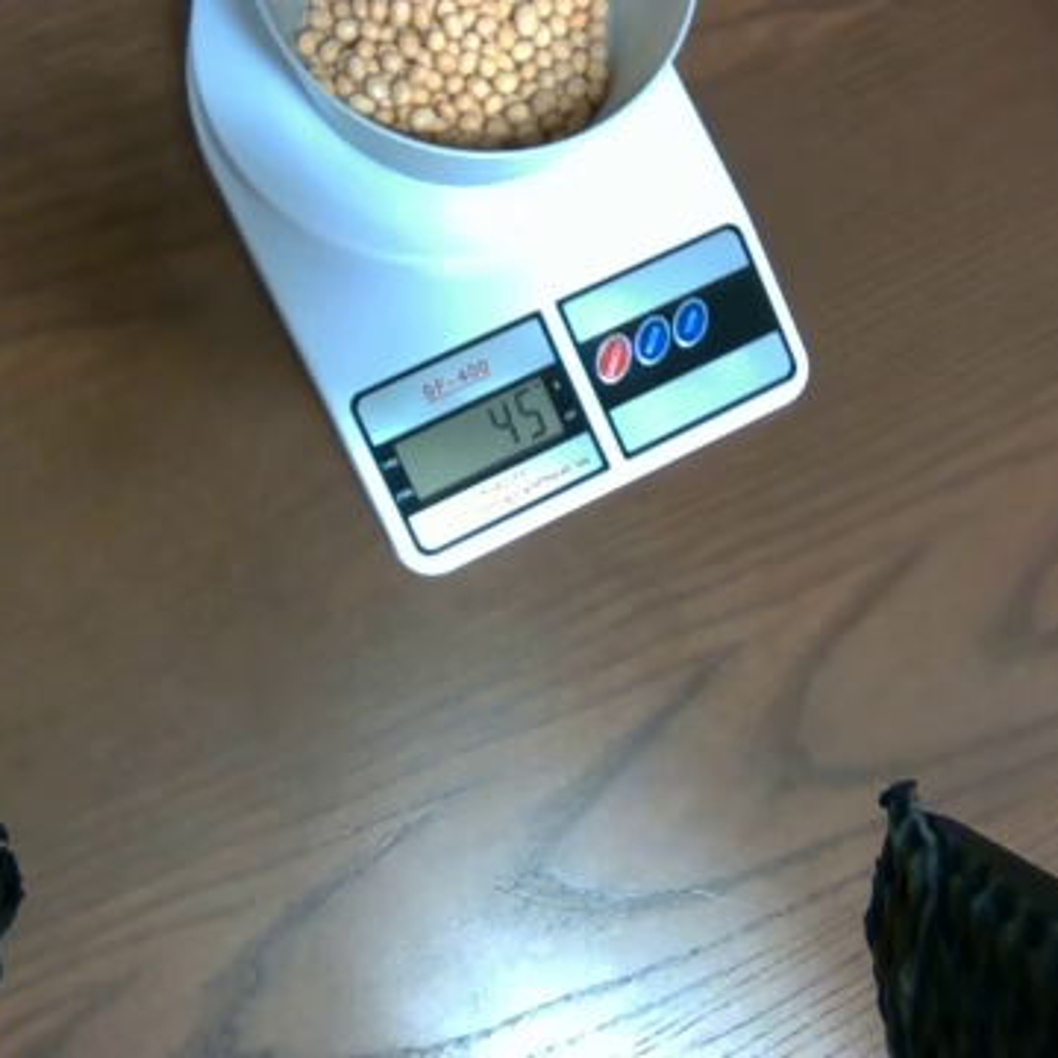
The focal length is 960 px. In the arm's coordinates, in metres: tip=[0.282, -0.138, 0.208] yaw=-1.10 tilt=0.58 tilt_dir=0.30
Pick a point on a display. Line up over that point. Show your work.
Display: pixel (506, 424)
Spot straight below the gripper: (372, 707)
Offset right in the image ≈ 0.039 m
Offset up in the image ≈ 0.090 m
Image right, in the arm's axes = (cos(yaw), sin(yaw)) = (cos(-1.10), sin(-1.10)) = (0.454, -0.891)
Image up, in the arm's axes = (-sin(yaw), cos(yaw)) = (0.891, 0.454)
Move = offset right · image right + offset up · image up = 0.039 · (0.454, -0.891) + 0.090 · (0.891, 0.454) = (0.098, 0.006) m
Target = tip + move = (0.282, -0.138) + (0.098, 0.006) = (0.380, -0.132) m
Length of the move = √(0.098² + 0.006²) = 0.098 m
Already lined up (within 0.02 m)? 0.098 ≥ 0.02, so no
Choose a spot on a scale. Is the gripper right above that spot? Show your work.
Scale: pixel (539, 318)
Spot straight below the gripper: (372, 707)
Offset right in the image ≈ 0.048 m
Offset up in the image ≈ 0.124 m
Image right, in the arm's axes = (cos(yaw), sin(yaw)) = (cos(-1.10), sin(-1.10)) = (0.454, -0.891)
Image up, in the arm's axes = (-sin(yaw), cos(yaw)) = (0.891, 0.454)
Move = offset right · image right + offset up · image up = 0.048 · (0.454, -0.891) + 0.124 · (0.891, 0.454) = (0.132, 0.014) m
Target = tip + move = (0.282, -0.138) + (0.132, 0.014) = (0.414, -0.124) m
Length of the move = √(0.132² + 0.014²) = 0.133 m
Lined up (within 0.02 m)? 0.133 ≥ 0.02, so no
